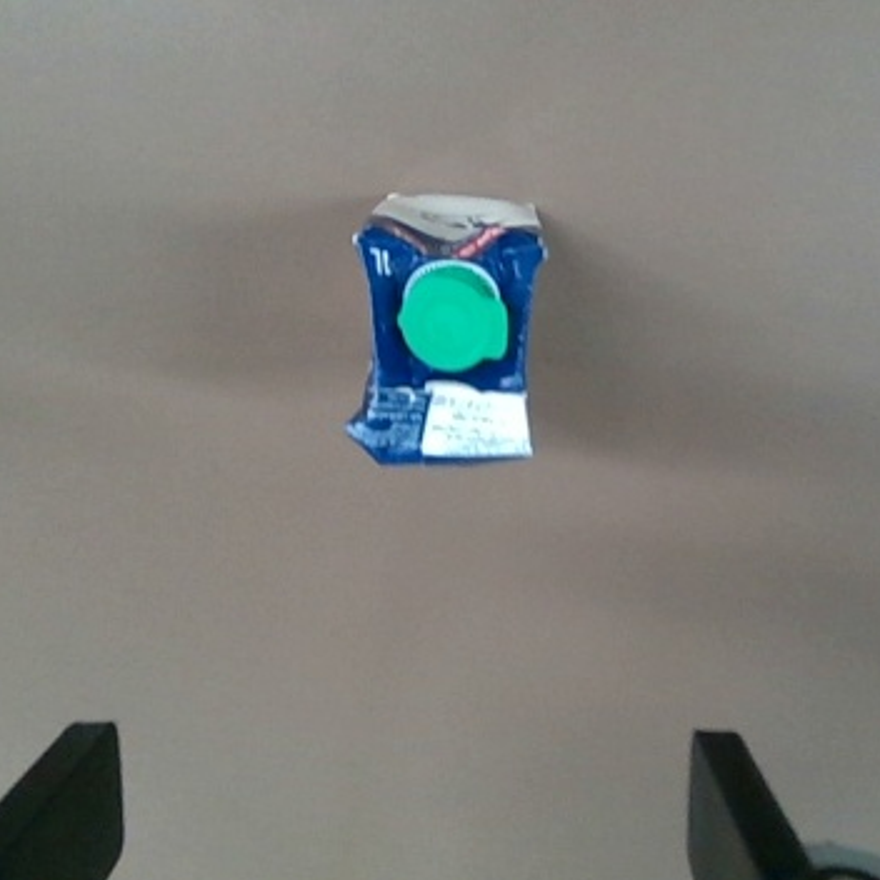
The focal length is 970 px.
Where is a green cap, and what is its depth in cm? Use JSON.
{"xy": [453, 311], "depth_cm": 30.1}
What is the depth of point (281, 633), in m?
0.560
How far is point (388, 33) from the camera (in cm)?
46.7
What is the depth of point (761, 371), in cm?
50.9
